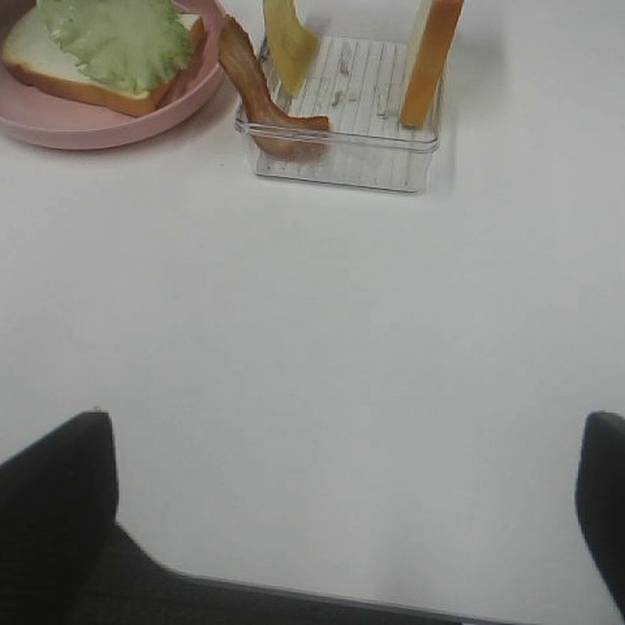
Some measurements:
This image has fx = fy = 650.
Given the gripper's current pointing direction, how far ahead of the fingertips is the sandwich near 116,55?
40.5 cm
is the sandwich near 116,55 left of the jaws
yes
